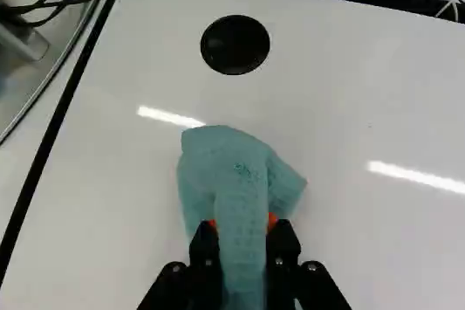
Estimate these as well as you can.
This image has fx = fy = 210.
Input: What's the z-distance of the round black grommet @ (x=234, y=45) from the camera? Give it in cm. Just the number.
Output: 26.6
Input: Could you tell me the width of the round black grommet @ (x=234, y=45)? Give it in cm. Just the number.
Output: 9.0
